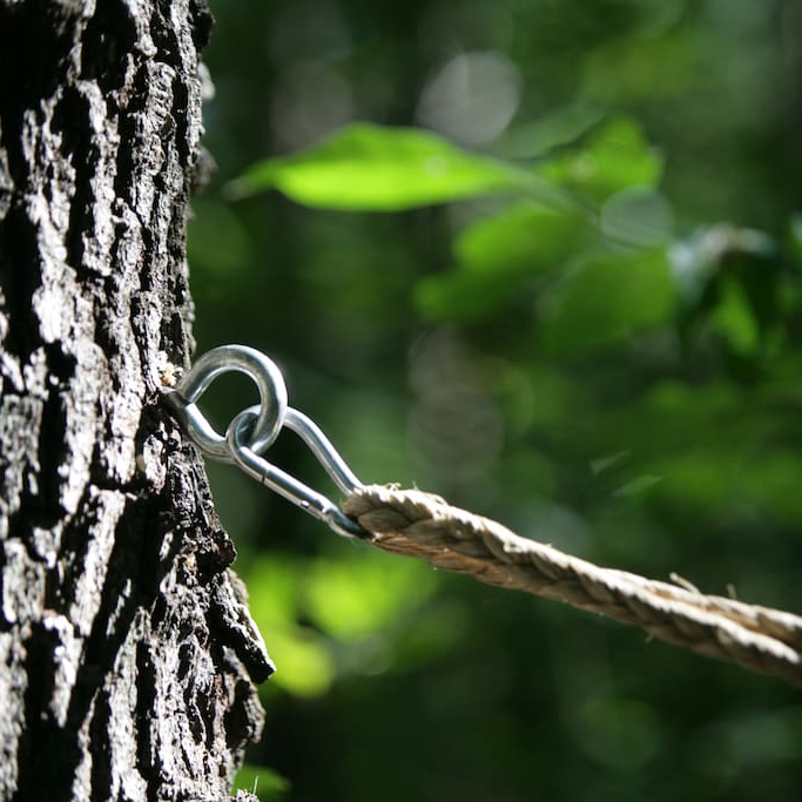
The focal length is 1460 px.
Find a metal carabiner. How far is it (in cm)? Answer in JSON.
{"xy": [290, 482], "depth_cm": 49.4}
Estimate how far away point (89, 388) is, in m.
0.469
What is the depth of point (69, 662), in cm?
45.6
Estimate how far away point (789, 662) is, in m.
0.482
